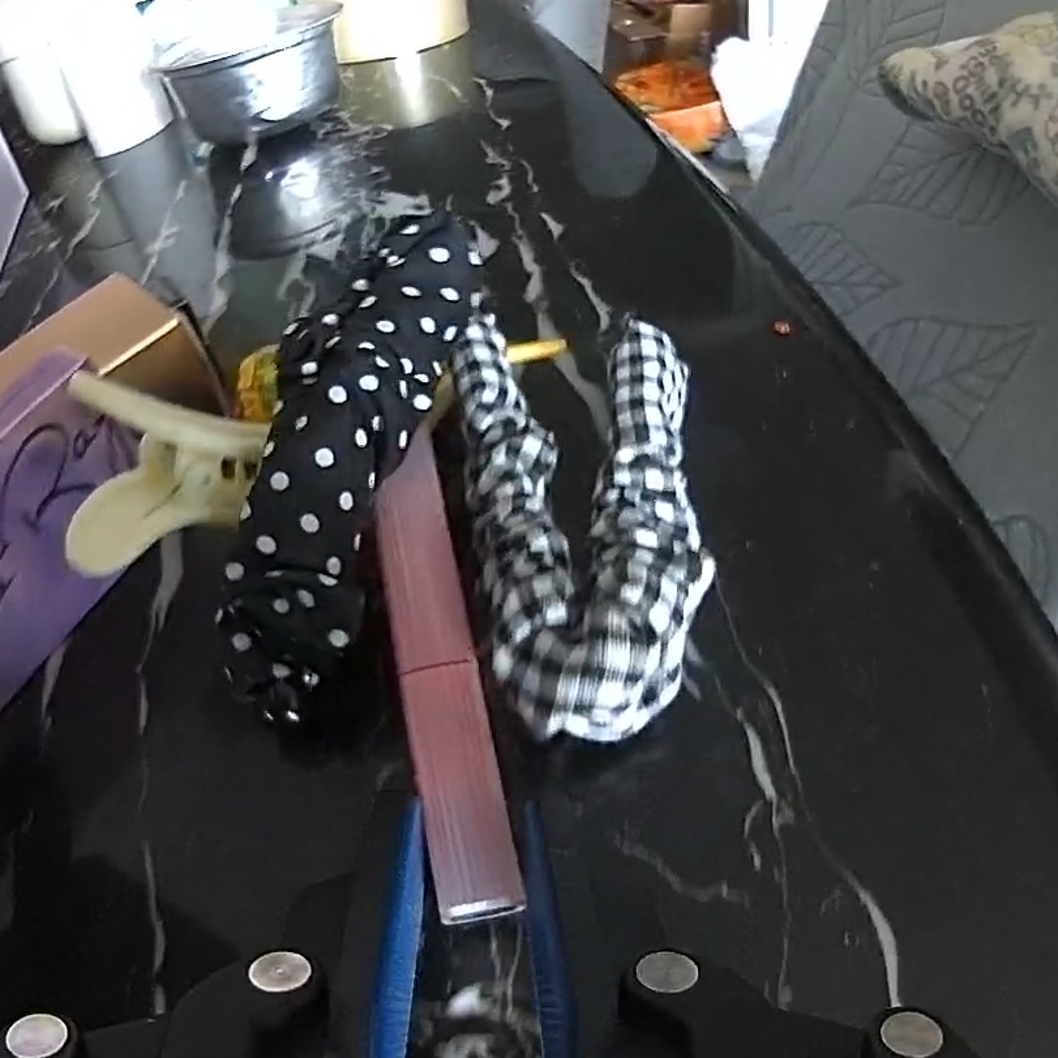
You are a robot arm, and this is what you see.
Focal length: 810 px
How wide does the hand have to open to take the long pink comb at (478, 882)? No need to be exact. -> 13 mm
